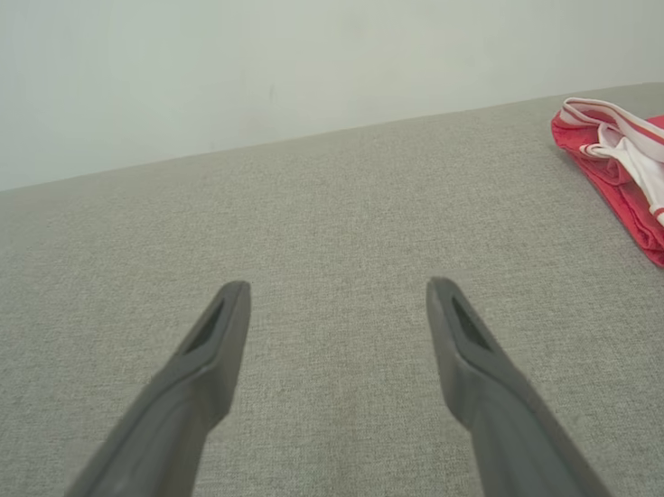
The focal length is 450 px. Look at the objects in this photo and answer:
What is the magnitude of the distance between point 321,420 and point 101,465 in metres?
0.153

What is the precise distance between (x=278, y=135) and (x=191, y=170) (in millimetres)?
268

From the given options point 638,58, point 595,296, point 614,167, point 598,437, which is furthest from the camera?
point 638,58

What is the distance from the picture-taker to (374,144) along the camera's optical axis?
16.43 inches

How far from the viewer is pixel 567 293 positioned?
0.232 m

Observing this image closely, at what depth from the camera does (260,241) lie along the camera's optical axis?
31.4cm

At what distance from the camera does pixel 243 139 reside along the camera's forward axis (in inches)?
27.93

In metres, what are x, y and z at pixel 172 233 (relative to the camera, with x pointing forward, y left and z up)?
(0.347, 0.122, 0.011)

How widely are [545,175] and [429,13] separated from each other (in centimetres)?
37.8

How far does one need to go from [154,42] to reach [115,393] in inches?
22.06

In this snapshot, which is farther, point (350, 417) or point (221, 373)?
point (350, 417)

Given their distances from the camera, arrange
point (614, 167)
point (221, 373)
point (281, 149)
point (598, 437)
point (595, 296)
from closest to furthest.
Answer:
1. point (221, 373)
2. point (598, 437)
3. point (595, 296)
4. point (614, 167)
5. point (281, 149)

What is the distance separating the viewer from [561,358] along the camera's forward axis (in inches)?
8.05

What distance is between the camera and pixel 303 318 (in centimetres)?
25.1

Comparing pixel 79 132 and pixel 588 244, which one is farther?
pixel 79 132

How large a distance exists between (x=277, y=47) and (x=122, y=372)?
52.2 centimetres

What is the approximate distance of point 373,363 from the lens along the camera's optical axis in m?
0.222

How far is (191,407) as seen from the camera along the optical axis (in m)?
0.077

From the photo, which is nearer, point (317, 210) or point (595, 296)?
point (595, 296)

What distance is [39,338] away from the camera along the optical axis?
28.1cm

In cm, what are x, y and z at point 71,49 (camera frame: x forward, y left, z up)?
(65.5, 36.7, 28.2)

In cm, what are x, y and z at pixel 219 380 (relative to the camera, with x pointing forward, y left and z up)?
(8.5, 2.1, -2.6)

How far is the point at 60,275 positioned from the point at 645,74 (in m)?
0.756
